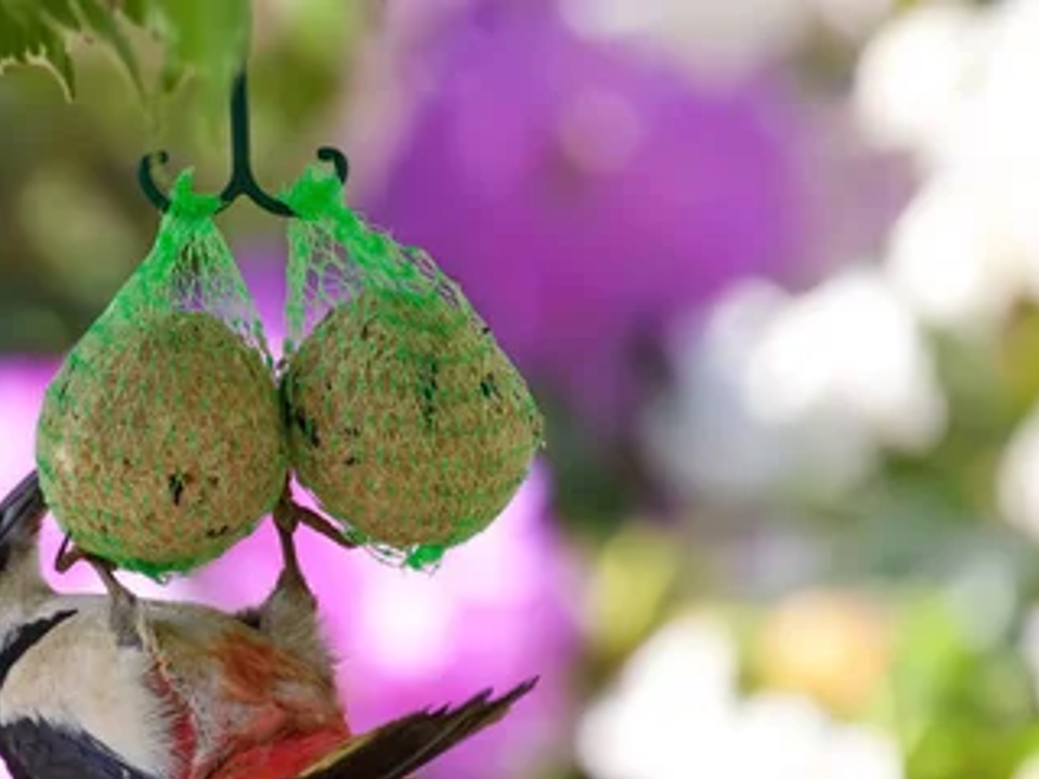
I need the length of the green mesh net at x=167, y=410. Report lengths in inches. Around 4.3 inches
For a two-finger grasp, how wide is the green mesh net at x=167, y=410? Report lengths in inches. Around 2.6 inches
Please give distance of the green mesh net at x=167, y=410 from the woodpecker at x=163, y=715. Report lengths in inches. Around 3.8 inches
